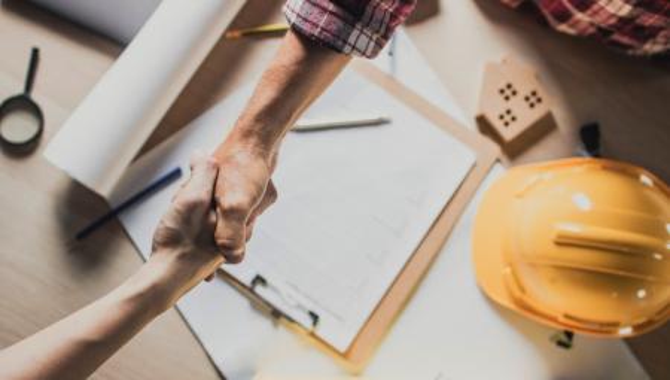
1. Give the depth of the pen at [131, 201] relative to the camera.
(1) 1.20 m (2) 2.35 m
1
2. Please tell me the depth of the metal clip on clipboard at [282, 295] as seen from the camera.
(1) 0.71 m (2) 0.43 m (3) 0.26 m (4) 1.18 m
4
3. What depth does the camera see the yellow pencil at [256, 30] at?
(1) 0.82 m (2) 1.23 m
2
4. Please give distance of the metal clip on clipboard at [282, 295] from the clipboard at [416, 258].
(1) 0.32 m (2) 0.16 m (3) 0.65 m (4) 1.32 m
2
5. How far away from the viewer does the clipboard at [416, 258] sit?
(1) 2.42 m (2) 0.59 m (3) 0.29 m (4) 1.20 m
4
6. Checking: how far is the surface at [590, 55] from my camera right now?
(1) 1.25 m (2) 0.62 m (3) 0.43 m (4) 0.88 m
1
